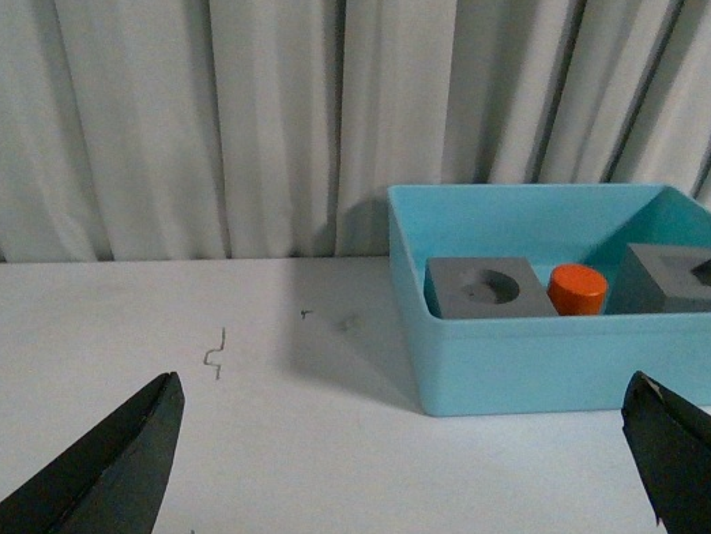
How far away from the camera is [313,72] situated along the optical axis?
1.680 ft

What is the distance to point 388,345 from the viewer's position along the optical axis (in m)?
0.51

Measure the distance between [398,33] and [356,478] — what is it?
373mm

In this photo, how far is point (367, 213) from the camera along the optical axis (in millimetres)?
604

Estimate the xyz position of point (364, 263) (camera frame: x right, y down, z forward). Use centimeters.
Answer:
(1.0, -0.4, 63.1)

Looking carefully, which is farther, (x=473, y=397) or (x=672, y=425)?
(x=473, y=397)

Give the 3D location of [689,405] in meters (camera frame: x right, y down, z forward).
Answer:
(0.055, 0.023, 0.090)

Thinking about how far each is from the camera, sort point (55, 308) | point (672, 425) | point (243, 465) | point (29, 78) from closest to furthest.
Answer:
point (672, 425) < point (243, 465) < point (29, 78) < point (55, 308)

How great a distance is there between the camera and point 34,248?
1.968ft

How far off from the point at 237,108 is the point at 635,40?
384 millimetres

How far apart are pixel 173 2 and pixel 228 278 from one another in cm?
27.7

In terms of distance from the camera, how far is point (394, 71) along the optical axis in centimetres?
50.1

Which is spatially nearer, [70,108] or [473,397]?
[473,397]

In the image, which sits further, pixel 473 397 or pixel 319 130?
pixel 319 130

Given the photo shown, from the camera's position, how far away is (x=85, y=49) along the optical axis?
0.48 meters

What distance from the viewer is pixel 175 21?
0.48m

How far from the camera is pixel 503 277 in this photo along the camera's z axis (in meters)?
0.46

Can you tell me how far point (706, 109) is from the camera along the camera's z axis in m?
0.58

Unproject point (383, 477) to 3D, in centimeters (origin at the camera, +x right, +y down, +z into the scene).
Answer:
(2.0, 14.9, 38.6)

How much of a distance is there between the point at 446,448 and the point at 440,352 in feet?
0.26

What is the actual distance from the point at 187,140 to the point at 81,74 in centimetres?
11.0

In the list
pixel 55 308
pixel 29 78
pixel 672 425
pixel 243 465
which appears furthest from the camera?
pixel 55 308

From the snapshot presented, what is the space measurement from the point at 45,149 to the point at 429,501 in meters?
0.48
